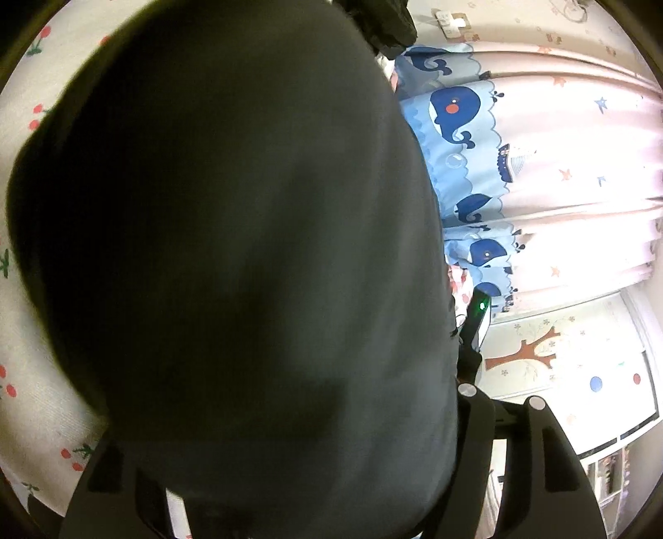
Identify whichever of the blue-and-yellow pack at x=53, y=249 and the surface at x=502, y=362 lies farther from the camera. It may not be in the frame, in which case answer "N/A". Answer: N/A
If I'm looking through this camera, how far away is the whale curtain at x=477, y=137? Measure in centimeters. It may not be in the frame, in which case answer "N/A". Answer: 81.0 centimetres
